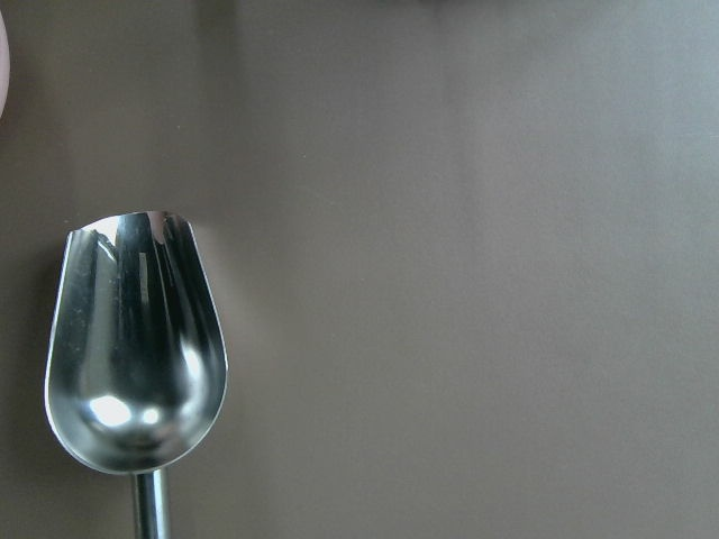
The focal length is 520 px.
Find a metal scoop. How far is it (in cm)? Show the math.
Position in the image: (136, 378)
Edges: (123, 472), (157, 211)
Size in the image = sqrt((157 - 123)^2 + (472 - 211)^2) = 263 px
Physical size ≈ 14.9 cm
Distance = focal length * physical size / size in the image = 520 * 14.9 / 263 = 29.5 cm
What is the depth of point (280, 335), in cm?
32.9
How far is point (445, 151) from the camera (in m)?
0.338
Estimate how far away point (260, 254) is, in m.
0.329
